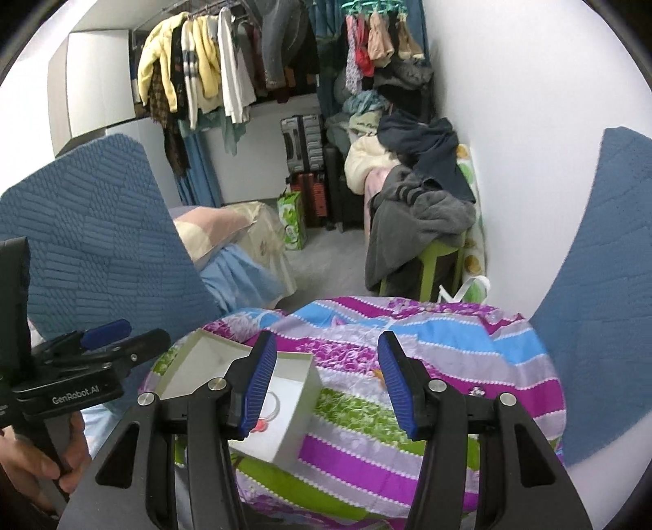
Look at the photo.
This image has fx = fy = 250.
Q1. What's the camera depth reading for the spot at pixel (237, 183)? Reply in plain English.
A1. 235.1cm or so.

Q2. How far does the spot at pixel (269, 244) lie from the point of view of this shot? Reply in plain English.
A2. The depth is 92.9cm.

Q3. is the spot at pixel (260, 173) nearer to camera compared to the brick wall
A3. I can't answer that: there isn't a brick wall in the photo.

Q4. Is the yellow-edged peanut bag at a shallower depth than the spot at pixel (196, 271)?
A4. There isn't a yellow-edged peanut bag in this view.

